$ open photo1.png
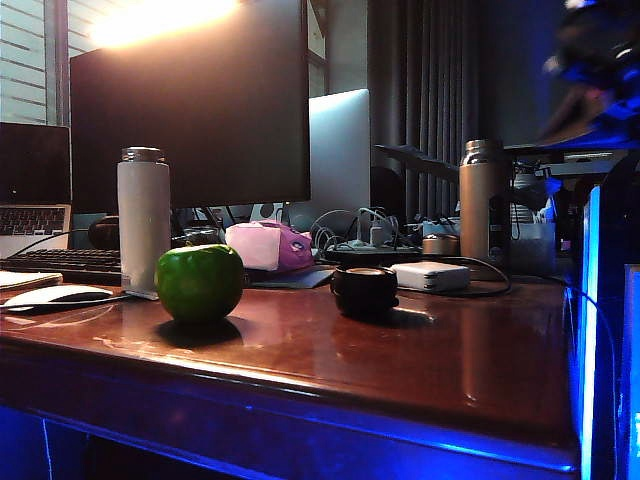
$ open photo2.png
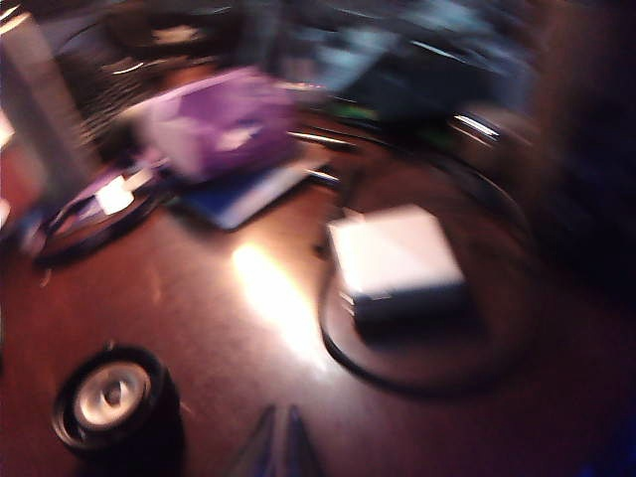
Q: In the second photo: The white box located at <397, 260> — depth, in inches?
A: I'd estimate 12.8 inches.
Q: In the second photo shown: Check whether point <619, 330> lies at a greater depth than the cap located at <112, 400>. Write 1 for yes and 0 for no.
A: 1
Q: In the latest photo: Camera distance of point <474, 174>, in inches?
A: Depth: 15.6 inches.
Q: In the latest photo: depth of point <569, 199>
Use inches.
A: Depth: 12.4 inches.
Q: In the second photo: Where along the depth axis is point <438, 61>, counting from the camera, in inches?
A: Somewhere near 23.8 inches.
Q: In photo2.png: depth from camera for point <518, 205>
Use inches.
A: That's 14.0 inches.
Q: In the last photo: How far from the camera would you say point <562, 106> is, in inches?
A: 11.4 inches.
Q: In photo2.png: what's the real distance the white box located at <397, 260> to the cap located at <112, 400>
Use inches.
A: Around 7.9 inches, point to point.
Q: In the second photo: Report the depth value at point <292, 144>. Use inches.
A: Somewhere near 19.9 inches.
